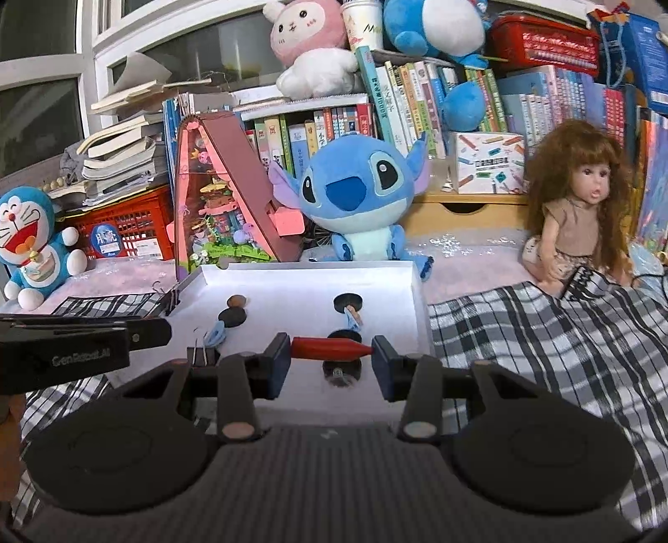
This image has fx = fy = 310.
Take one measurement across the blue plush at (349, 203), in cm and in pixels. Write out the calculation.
Physical size ≈ 15.7 cm
Endpoints: (347, 134), (352, 260)
Size in the image = sqrt((352 - 347)^2 + (260 - 134)^2) = 126 px
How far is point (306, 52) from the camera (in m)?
0.454
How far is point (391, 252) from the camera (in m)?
0.377
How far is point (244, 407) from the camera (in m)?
0.064
